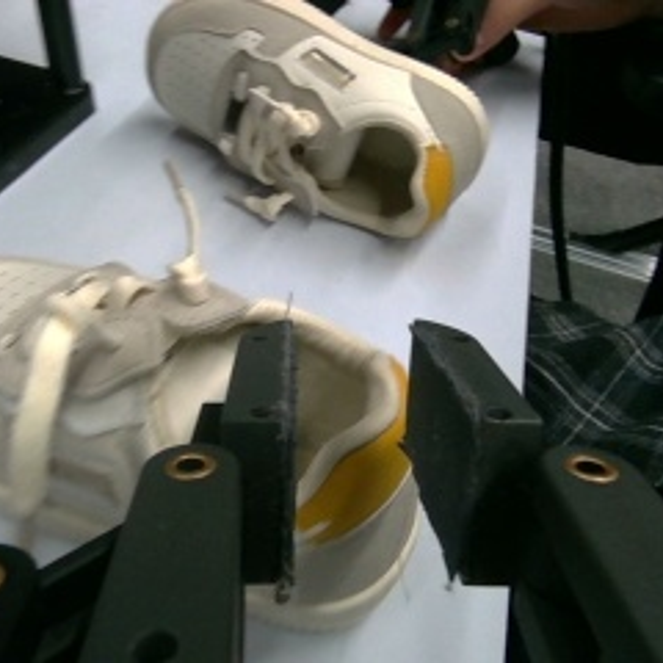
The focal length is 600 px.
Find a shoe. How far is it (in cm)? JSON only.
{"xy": [352, 128], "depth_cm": 23.4}
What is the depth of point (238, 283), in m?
0.246
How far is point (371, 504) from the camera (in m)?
0.106
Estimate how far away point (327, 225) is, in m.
0.274
